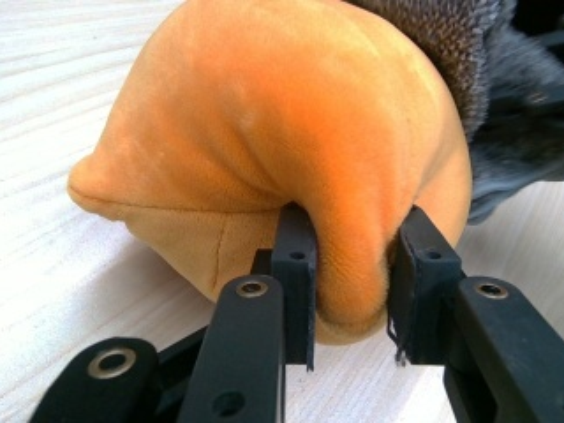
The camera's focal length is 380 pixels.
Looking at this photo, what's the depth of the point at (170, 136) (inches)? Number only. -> 3.7
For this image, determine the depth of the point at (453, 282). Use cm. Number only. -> 7.3
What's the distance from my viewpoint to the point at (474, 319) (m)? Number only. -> 0.060
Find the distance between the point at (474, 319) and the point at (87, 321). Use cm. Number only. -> 13.5
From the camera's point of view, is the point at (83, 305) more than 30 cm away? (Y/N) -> N.
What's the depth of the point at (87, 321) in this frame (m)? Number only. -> 0.145
